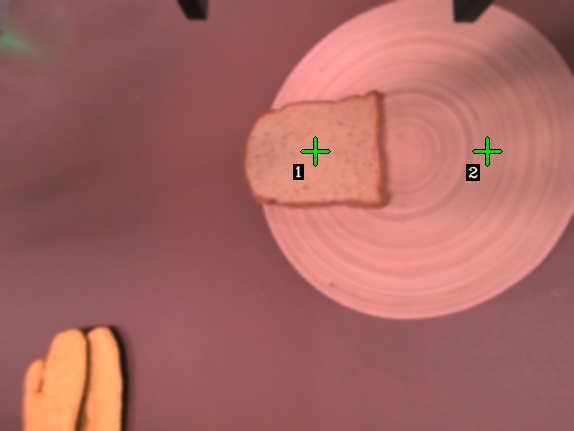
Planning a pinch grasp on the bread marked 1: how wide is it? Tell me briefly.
Just about 141 millimeters.

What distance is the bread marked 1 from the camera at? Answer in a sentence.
The bread marked 1 sits about 417 millimeters away.

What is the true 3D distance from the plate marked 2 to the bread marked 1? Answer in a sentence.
I'd say 159 millimeters.

